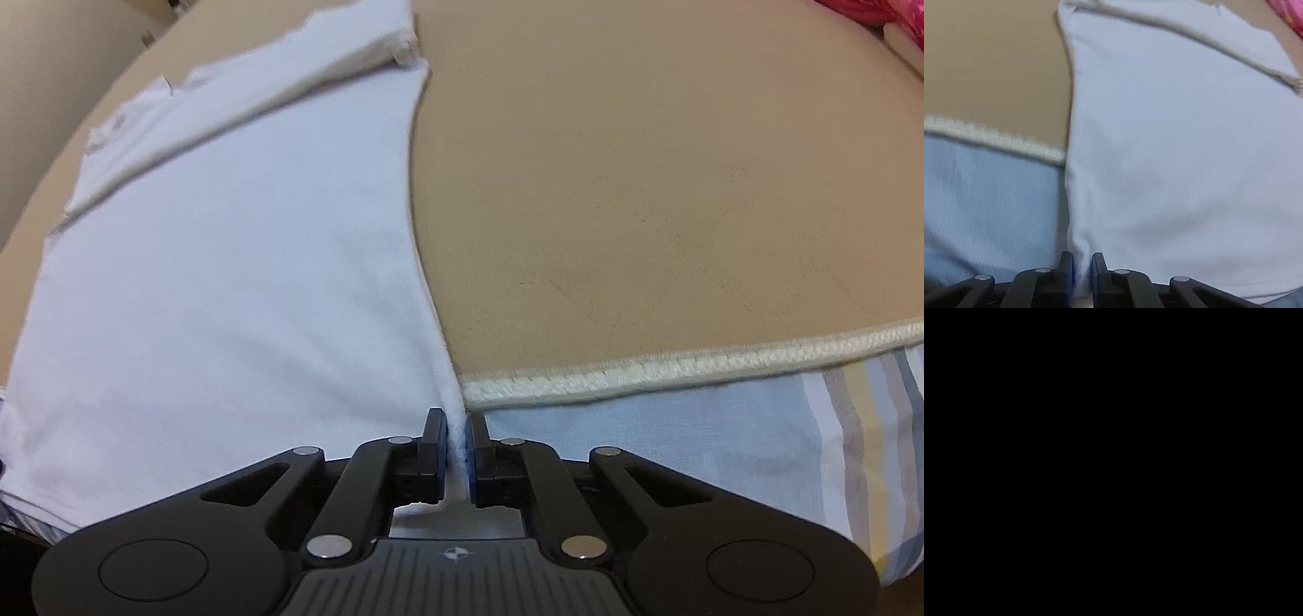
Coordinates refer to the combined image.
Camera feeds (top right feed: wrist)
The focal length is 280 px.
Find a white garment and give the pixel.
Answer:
(1184, 152)

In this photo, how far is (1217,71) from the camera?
35.9 centimetres

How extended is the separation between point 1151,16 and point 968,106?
0.269m

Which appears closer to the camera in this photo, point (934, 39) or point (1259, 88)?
point (934, 39)

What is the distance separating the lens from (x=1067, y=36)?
276 mm

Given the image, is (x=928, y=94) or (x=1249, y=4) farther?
(x=1249, y=4)

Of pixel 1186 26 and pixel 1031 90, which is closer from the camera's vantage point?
pixel 1031 90

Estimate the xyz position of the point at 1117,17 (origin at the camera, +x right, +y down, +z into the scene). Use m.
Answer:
(0.008, -0.179, 0.330)

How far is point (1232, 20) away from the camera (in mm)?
528

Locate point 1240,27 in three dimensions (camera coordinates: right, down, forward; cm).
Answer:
(28.0, -28.4, 51.2)

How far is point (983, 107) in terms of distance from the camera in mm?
207

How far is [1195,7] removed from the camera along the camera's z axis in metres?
0.480

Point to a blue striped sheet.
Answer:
(926, 197)

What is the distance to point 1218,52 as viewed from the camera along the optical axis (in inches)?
15.47

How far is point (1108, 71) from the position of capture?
26.9 cm

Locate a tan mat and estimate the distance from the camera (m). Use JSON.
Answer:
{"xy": [963, 57], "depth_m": 0.232}

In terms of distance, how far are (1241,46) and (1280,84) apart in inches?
4.25

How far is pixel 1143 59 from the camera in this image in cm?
30.2

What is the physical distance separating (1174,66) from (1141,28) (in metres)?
0.070

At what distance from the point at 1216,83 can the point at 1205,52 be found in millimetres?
64
